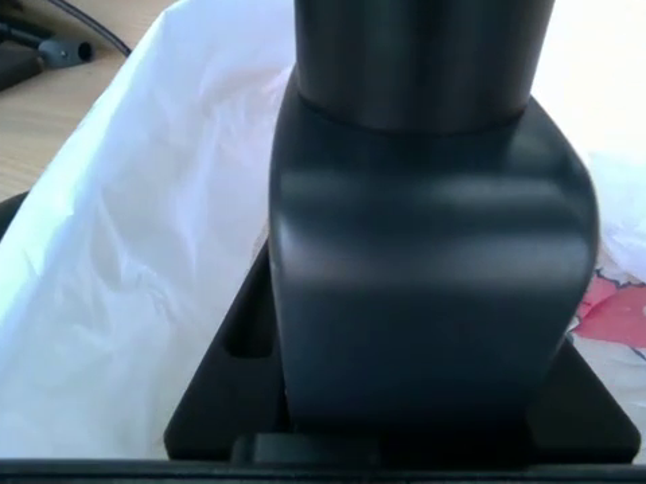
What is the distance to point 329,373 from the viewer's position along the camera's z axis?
0.200 feet

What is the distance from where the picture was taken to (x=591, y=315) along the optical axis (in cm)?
16.5

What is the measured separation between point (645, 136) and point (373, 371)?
0.18m

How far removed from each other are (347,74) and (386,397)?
44mm

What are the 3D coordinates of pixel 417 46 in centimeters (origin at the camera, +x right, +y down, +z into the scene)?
(1.0, -2.1, 4.7)

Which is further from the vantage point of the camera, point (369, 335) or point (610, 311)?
point (610, 311)

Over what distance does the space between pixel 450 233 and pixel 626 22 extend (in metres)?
0.19

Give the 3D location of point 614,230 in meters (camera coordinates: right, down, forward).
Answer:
(0.121, -0.005, 0.178)

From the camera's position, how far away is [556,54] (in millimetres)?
184

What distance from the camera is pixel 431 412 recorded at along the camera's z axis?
6.6cm

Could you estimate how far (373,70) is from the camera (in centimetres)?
5.0

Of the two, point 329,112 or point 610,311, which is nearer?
point 329,112

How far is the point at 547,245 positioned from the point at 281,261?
0.03 m

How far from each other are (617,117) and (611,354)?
0.10 meters

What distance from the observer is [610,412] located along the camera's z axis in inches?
2.74

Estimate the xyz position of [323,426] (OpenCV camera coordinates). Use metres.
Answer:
(0.000, 0.029, 0.069)

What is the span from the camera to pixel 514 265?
49 mm

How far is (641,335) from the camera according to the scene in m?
0.16

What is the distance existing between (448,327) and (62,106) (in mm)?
365

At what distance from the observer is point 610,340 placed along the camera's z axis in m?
0.16

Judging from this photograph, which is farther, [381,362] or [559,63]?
[559,63]
